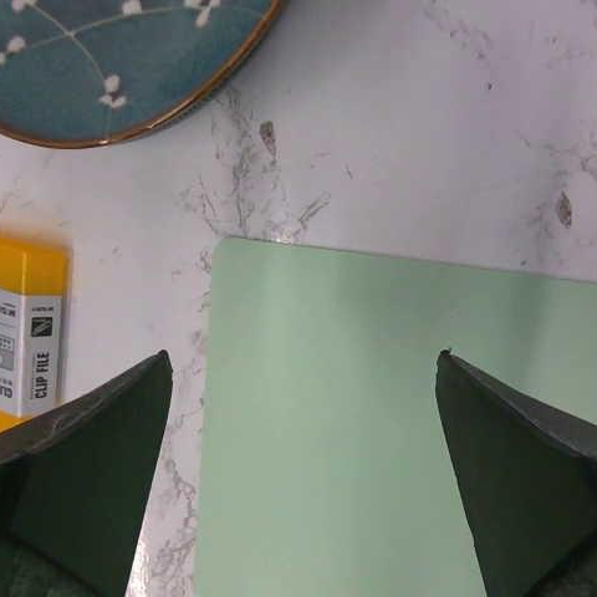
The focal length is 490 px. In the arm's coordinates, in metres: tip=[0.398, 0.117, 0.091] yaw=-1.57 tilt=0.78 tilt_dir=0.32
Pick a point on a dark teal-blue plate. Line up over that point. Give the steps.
Dark teal-blue plate: at (57, 74)
Where the gripper would land: (354, 323)
Error right in the picture ≈ -0.117 m
Error up in the picture ≈ 0.108 m
Picture right, in the arm's axes = (cos(yaw), sin(yaw)) = (cos(-1.57), sin(-1.57)) = (0.001, -1.000)
Picture up, in the arm's axes = (-sin(yaw), cos(yaw)) = (1.000, 0.001)
Move = error right * picture right + error up * picture up = -0.117 * (0.001, -1.000) + 0.108 * (1.000, 0.001) = (0.108, 0.117) m
Goal = tip + move = (0.398, 0.117) + (0.108, 0.117) = (0.506, 0.234) m
Distance to move = sqrt(0.108^2 + 0.117^2) = 0.159 m
Lined up to begin with (within 0.02 m)? 0.159 >= 0.02, so no
